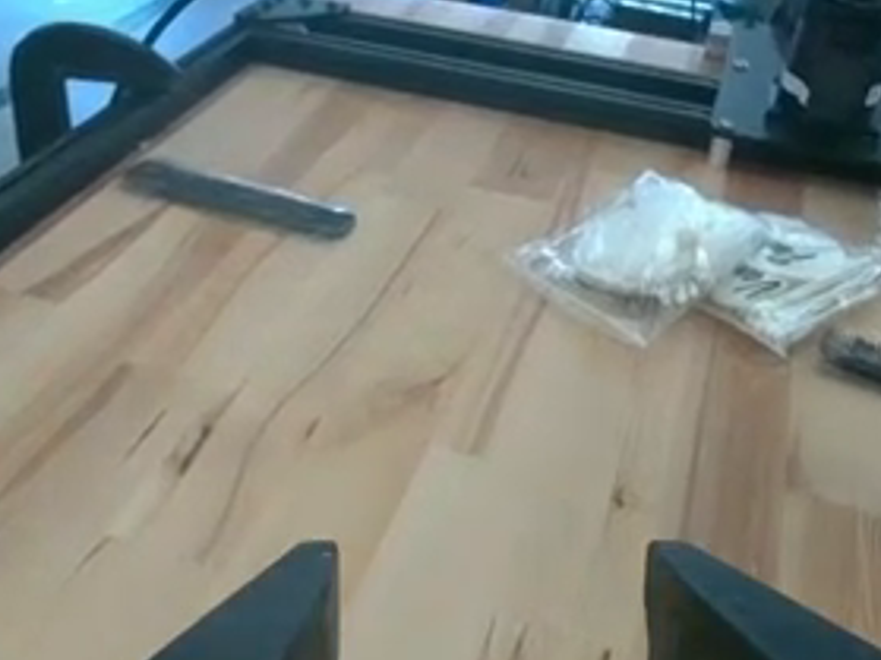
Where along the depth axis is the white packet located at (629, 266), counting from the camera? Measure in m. 0.465
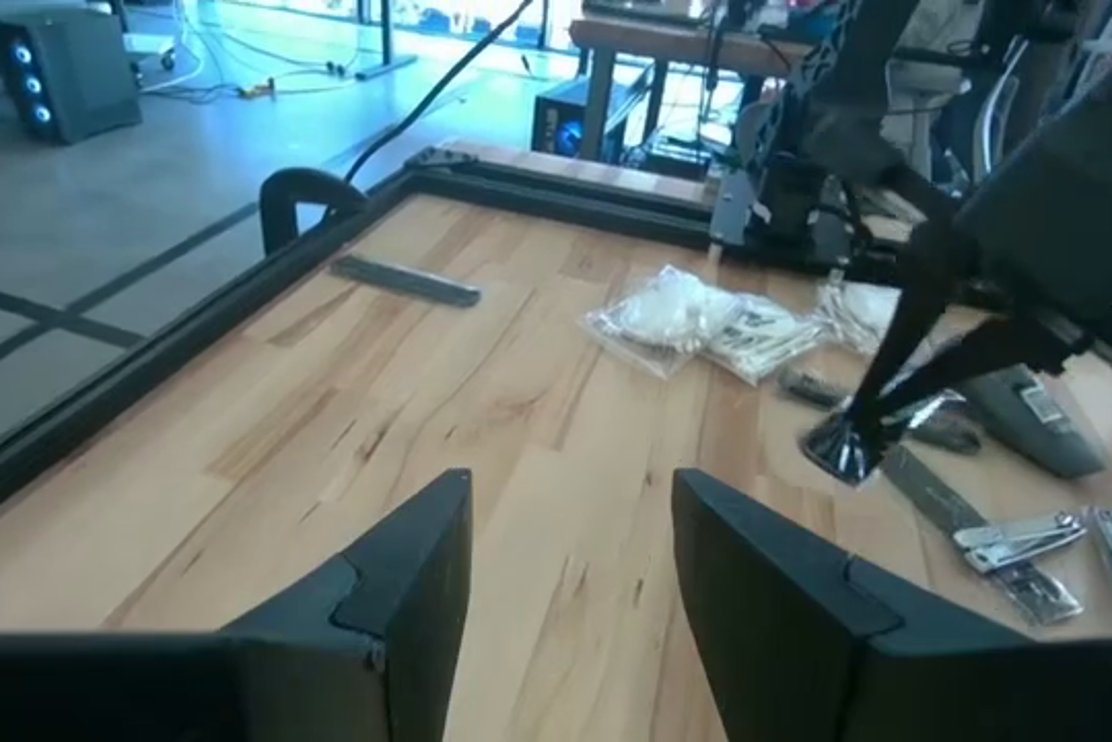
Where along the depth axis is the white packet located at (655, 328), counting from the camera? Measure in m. 0.474
